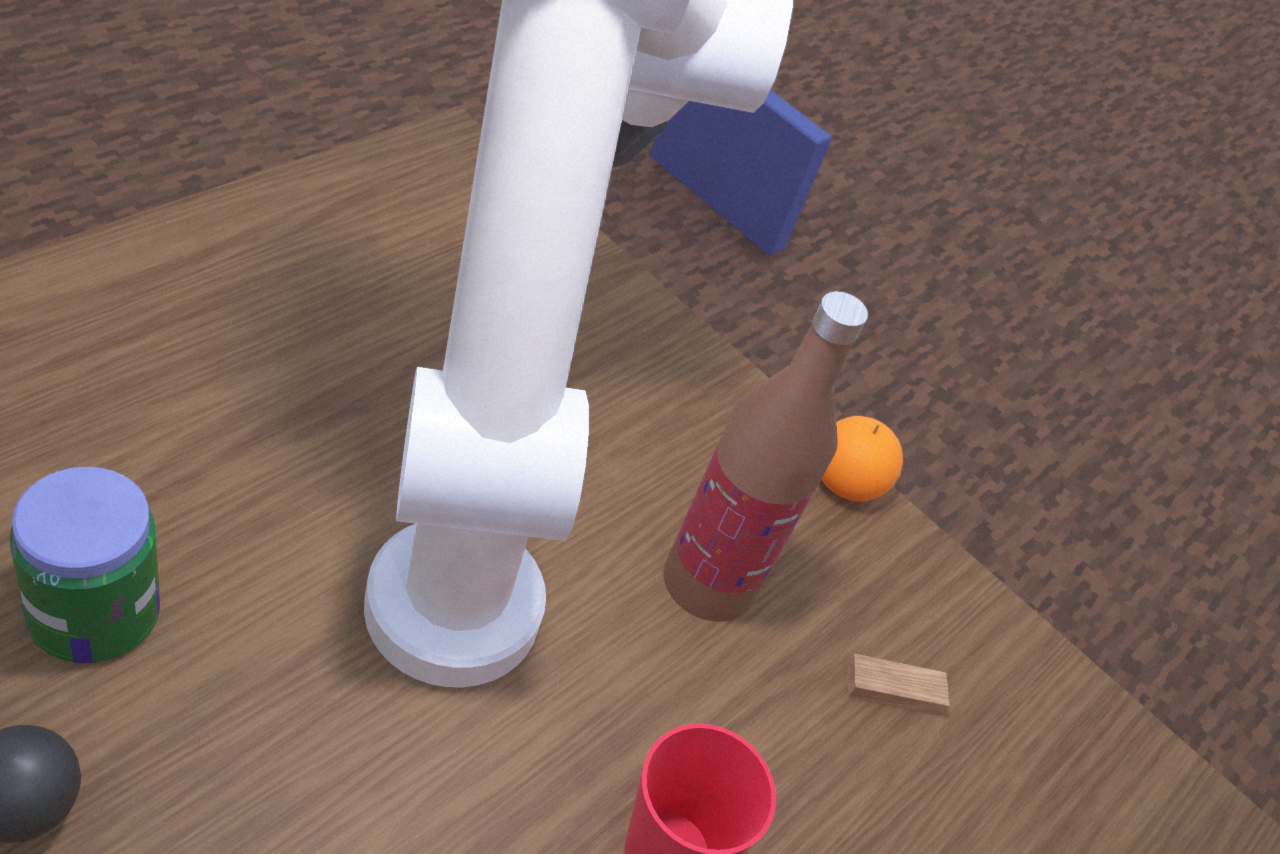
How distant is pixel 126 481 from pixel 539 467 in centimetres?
26.9

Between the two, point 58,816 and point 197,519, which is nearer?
point 58,816

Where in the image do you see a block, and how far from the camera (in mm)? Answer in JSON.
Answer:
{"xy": [897, 685], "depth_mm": 968}

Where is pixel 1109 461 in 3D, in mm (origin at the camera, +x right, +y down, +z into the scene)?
(971, 71, 2645)

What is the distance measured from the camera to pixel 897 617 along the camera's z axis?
40.63 inches

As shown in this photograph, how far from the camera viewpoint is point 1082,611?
92.66 inches

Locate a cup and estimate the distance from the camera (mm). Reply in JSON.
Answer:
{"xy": [701, 795], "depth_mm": 849}

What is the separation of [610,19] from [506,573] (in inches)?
14.71

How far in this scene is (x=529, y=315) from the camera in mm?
720

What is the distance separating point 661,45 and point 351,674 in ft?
1.533

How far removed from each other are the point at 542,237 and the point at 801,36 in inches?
117.65

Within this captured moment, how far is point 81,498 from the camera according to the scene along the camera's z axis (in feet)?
2.597

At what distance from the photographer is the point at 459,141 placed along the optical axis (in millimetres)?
1300

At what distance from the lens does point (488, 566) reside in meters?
0.832

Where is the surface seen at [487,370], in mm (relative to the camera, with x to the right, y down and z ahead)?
(-88, -33, 737)

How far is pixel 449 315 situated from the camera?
1134 mm

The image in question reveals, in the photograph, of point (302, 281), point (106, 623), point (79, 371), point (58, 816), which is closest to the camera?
point (58, 816)

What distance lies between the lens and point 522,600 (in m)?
0.914
